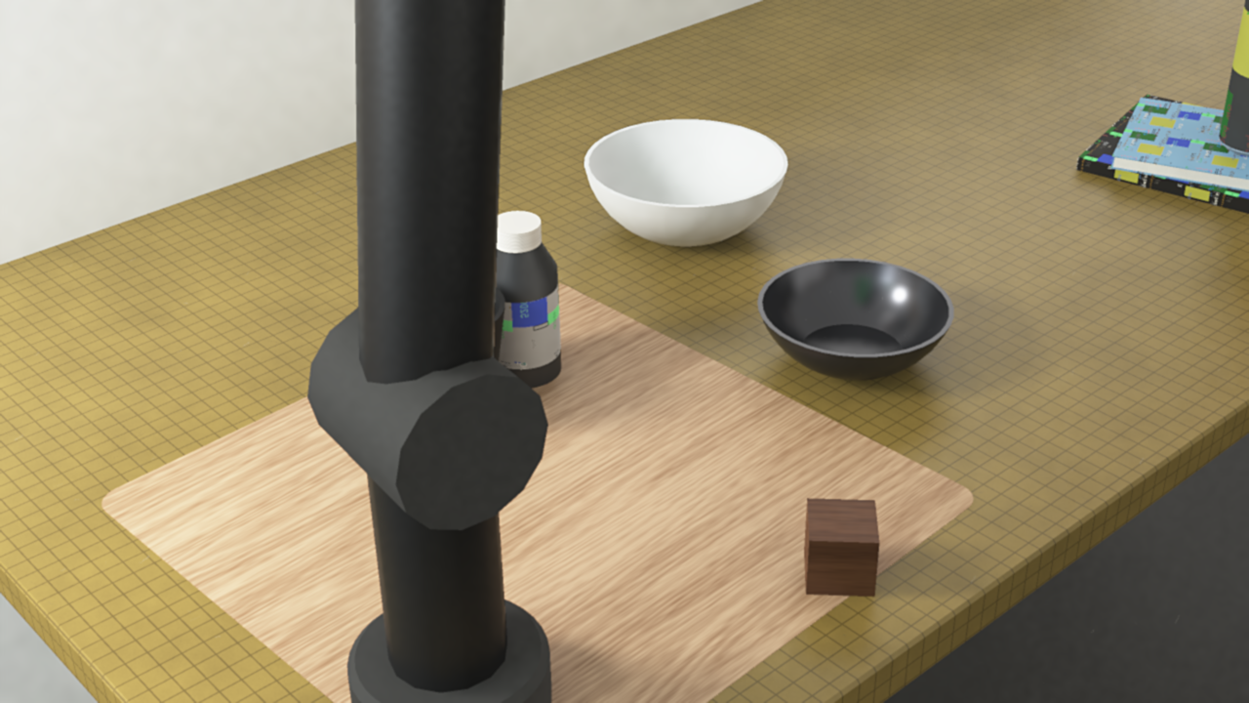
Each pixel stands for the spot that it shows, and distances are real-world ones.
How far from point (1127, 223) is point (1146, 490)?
32.2 centimetres

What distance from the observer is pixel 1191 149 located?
4.193ft

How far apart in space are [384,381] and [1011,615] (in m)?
1.31

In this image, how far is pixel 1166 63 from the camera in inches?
58.36

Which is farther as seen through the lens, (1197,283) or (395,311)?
(1197,283)

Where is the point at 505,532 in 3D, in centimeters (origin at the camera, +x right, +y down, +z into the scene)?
(-6.6, 10.1, 91.6)

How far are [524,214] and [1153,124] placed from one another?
23.00 inches

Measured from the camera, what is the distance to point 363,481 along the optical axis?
0.96 metres

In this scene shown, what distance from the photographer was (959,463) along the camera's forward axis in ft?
3.17

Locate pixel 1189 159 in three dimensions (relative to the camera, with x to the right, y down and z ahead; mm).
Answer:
(436, -148, 1263)

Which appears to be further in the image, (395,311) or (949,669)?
(949,669)

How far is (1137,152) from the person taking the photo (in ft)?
4.18

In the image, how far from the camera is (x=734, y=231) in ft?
3.85

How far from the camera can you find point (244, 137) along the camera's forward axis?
128.7 cm

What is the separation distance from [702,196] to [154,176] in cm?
41.7

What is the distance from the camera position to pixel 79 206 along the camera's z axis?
1.21 metres

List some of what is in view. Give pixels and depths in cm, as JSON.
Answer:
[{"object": "bottle", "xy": [528, 300], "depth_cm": 100.7}, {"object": "cube", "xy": [841, 547], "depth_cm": 85.0}]

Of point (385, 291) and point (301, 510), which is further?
point (301, 510)
